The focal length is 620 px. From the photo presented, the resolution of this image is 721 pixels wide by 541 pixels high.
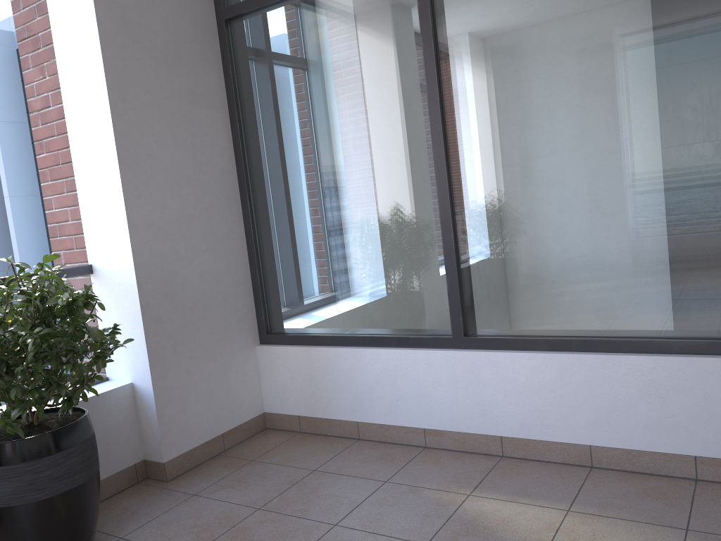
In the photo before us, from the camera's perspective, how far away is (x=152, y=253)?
10.1ft

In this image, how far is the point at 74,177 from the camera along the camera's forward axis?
3113 millimetres

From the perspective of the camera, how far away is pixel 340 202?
327 cm

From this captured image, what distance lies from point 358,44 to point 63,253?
1857 millimetres

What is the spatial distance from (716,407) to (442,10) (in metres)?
2.02

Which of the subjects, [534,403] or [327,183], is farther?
[327,183]

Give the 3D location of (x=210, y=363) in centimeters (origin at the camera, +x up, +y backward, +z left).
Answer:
(-50, -335, 81)

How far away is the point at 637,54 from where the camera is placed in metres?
2.43

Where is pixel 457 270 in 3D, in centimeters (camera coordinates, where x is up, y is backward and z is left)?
(0, -295, -46)

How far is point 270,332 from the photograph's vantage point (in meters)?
3.66

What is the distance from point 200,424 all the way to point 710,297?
2457 mm

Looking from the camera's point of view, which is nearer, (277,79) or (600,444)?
(600,444)

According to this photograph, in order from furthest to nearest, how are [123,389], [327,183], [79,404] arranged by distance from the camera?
[327,183] > [123,389] > [79,404]

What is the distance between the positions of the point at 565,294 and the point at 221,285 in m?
1.81

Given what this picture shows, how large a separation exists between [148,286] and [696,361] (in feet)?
7.96

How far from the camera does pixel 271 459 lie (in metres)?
3.21

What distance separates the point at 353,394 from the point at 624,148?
1782mm

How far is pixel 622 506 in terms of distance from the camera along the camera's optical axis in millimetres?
2343

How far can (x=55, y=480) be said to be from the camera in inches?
89.7

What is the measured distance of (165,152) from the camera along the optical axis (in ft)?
10.4

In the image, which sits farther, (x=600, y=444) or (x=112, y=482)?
(x=112, y=482)

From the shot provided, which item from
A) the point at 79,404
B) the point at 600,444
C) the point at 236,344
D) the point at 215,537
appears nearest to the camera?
the point at 215,537

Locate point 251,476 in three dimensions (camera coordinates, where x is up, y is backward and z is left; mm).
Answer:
(-998, -3026, 531)
